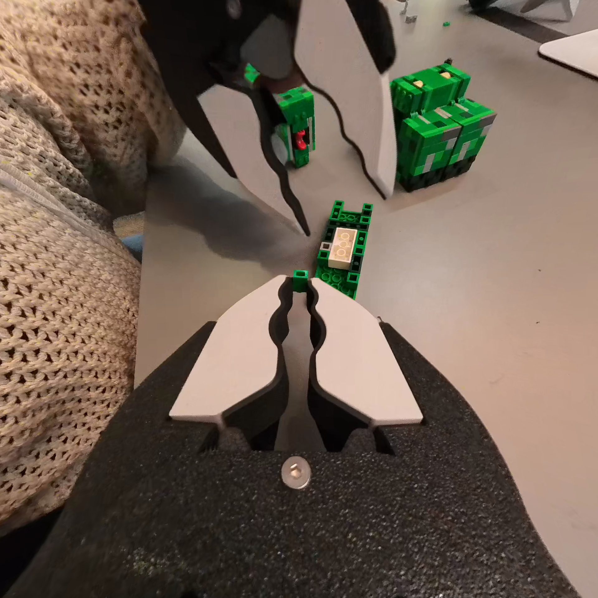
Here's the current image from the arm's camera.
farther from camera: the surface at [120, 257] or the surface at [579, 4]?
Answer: The surface at [579, 4].
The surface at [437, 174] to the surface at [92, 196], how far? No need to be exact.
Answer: 33 cm.
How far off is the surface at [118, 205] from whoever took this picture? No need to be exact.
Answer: 29 cm.
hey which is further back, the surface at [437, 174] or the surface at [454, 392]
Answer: The surface at [437, 174].
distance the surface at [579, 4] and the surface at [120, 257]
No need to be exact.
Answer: 80 cm.
